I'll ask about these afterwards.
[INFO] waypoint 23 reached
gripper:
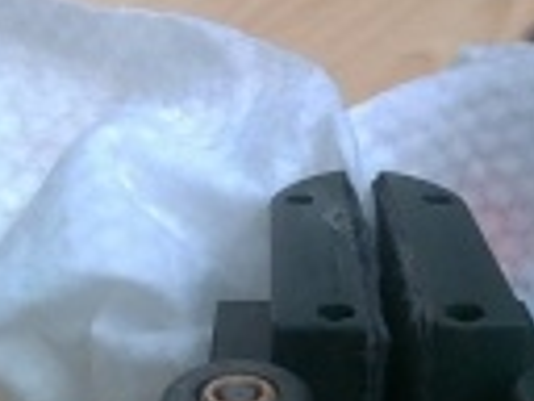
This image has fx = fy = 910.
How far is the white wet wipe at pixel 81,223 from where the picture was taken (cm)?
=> 12.3
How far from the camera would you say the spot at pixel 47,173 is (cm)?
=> 14.0
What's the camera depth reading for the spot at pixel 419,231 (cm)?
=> 9.4
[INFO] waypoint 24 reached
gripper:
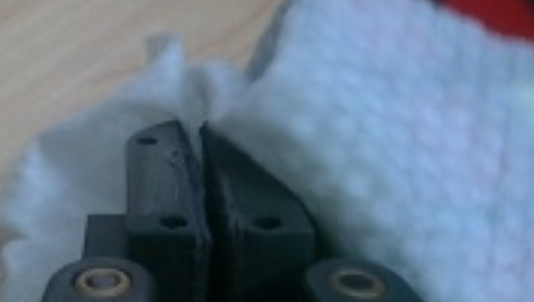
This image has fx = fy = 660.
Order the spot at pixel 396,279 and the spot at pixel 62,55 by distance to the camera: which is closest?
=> spot at pixel 396,279
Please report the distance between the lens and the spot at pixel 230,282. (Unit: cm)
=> 7.8
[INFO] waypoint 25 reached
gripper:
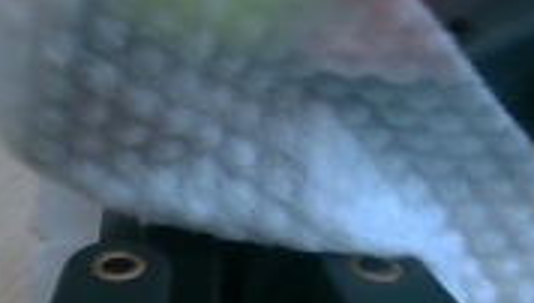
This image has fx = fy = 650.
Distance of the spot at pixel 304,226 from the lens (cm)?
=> 7.8
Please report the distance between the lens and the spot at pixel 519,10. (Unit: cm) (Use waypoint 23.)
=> 31.9
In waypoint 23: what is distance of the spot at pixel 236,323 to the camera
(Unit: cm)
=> 9.2
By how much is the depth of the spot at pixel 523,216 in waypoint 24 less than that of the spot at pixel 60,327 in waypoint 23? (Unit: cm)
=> 4.7
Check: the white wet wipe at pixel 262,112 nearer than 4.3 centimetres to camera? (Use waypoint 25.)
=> no
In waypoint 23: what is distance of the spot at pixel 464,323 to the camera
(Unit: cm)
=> 7.6
